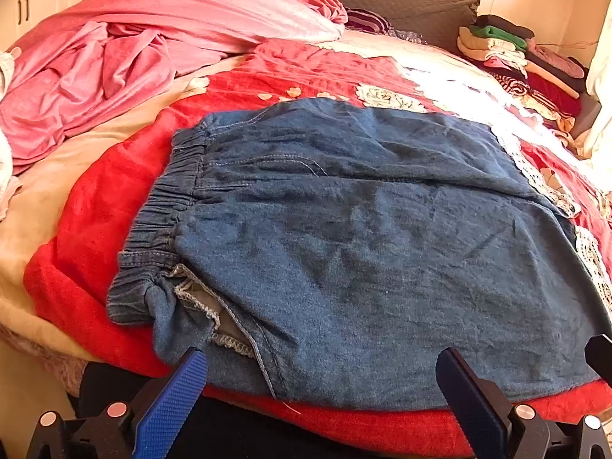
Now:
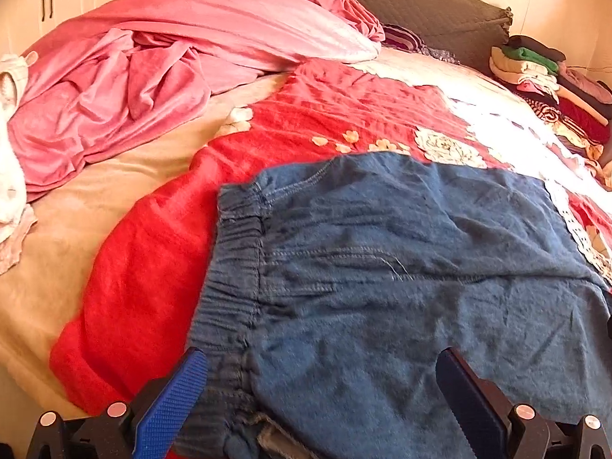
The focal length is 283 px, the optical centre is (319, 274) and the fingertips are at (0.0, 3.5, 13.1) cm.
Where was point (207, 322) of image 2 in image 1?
[150, 210]
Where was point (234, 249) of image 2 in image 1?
[180, 166]
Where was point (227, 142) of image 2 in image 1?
[185, 102]
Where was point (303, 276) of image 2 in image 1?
[231, 175]
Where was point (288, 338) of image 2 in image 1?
[213, 217]
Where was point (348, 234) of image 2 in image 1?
[274, 148]
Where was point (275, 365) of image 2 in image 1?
[199, 233]
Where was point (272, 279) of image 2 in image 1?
[205, 179]
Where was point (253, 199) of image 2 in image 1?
[199, 134]
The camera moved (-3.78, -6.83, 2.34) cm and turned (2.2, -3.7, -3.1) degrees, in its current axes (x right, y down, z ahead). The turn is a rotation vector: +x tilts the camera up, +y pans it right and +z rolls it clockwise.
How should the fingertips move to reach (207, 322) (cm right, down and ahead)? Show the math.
Match in image 1: (150, 210)
Lens distortion: too large to triangulate
Estimated depth ~ 14.5 cm
Right of the camera ~ -6.2 cm
Down from the camera ~ 2.7 cm
From the fingertips = (right, down, depth) - fingertips = (-6.2, 2.7, 14.5) - (0.0, 3.5, 13.1) = (-6.2, -0.8, 1.4) cm
Between the fingers? no
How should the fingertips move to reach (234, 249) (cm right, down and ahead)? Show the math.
Match in image 1: (180, 166)
Lens distortion: too large to triangulate
Estimated depth ~ 18.3 cm
Right of the camera ~ -5.7 cm
Down from the camera ~ -1.6 cm
From the fingertips = (right, down, depth) - fingertips = (-5.7, -1.6, 18.3) - (0.0, 3.5, 13.1) = (-5.7, -5.1, 5.2) cm
Between the fingers? no
